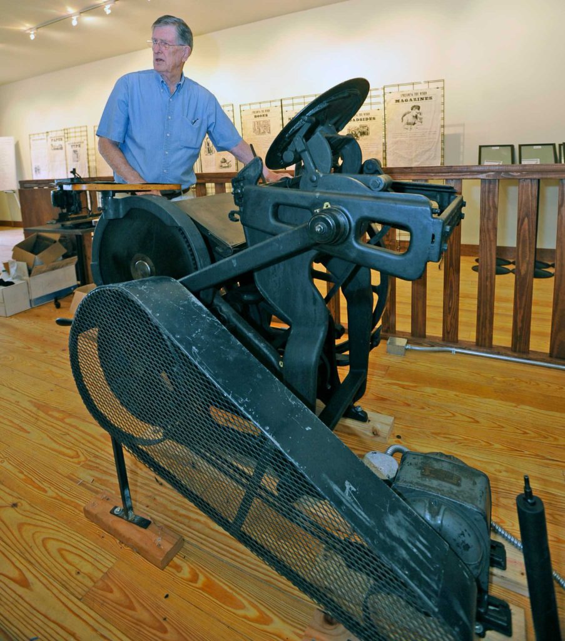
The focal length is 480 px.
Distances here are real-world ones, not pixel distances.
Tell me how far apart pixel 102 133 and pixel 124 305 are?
5.01ft

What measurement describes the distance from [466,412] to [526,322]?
765 millimetres

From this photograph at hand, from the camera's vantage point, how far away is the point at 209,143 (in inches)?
254

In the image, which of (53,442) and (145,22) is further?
(145,22)

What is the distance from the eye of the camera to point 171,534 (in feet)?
4.46

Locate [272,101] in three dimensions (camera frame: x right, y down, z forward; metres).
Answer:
(-0.13, -2.81, 6.21)

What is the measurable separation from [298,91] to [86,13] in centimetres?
279

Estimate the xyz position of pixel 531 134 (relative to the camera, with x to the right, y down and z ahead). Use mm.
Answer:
(2511, -1877, 4875)

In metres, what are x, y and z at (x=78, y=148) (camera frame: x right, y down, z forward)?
(-3.57, -3.02, 8.47)

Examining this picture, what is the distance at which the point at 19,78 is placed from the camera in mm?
9320

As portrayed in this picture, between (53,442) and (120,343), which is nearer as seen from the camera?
(120,343)

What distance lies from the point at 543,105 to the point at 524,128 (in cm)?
25

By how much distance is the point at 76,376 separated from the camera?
128cm

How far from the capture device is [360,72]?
5570 mm

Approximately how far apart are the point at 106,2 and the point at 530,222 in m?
5.60

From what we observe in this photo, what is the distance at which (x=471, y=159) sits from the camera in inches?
205

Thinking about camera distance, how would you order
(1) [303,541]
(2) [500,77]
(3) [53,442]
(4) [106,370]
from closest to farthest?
(1) [303,541], (4) [106,370], (3) [53,442], (2) [500,77]

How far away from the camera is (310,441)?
0.93 metres

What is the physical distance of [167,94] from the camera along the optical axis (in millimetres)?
2303

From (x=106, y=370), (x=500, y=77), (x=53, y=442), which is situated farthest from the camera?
(x=500, y=77)

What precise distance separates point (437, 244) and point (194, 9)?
601 centimetres

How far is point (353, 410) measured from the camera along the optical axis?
1908 millimetres

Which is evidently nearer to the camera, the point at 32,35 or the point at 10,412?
the point at 10,412
